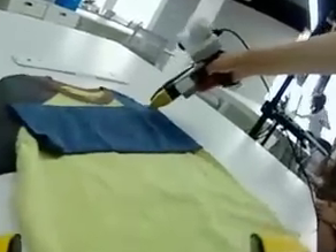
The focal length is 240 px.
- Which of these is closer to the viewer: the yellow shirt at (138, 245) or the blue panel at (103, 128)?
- the yellow shirt
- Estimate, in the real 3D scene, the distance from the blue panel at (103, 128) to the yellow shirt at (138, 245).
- 7.0 in
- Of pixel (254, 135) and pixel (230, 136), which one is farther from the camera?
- pixel (254, 135)
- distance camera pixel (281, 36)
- 181.2 in
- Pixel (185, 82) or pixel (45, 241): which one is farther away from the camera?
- pixel (185, 82)
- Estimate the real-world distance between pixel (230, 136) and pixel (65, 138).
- 21.2 in
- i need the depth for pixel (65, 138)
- 9.6 in
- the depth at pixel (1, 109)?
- 9.0 in
